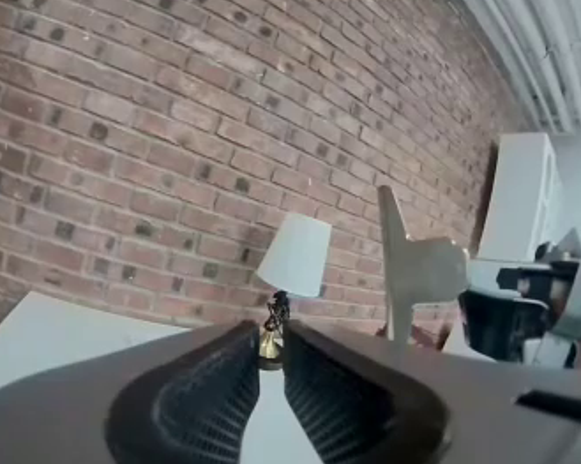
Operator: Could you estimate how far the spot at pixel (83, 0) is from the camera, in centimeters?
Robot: 35.1 cm.
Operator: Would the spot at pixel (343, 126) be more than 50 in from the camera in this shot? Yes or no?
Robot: No.
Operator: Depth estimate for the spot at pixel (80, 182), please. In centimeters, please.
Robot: 47.0 cm.
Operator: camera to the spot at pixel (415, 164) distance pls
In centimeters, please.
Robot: 97.7 cm.
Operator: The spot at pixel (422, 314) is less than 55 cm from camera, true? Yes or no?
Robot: No.
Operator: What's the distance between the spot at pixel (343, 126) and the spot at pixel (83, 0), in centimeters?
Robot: 78.3 cm.
